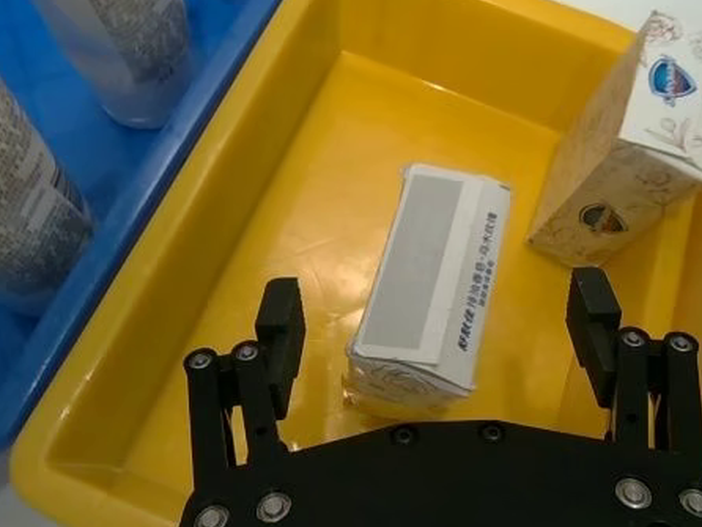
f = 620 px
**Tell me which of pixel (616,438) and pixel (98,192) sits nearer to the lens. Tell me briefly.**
Looks like pixel (616,438).

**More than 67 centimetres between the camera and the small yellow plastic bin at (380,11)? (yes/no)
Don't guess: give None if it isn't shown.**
no

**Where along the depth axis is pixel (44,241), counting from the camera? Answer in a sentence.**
I'd say 20.6 centimetres.

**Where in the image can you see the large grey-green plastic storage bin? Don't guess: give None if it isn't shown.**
None

